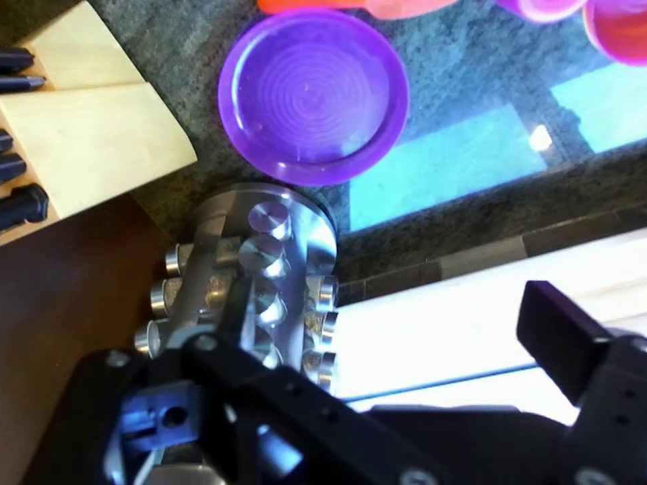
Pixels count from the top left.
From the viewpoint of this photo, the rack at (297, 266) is 51 cm away.
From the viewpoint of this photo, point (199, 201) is 59 cm away.
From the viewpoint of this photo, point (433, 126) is 52 cm away.
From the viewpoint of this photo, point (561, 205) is 58 cm away.
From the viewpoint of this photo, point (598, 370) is 10 cm away.
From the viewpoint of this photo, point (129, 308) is 52 cm away.
